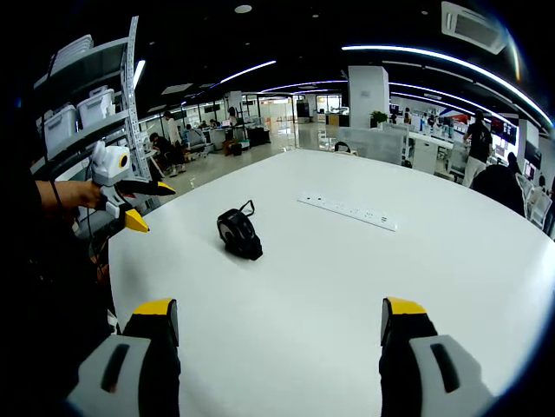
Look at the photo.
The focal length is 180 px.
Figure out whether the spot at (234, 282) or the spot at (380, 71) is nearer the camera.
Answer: spot at (234, 282)
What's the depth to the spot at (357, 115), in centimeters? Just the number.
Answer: 439.9
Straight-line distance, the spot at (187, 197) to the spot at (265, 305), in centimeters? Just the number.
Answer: 56.0
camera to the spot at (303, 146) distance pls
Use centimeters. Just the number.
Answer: 447.6
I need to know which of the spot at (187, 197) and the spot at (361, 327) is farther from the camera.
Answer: spot at (187, 197)
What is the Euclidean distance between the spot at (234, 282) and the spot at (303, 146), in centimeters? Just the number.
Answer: 461.1
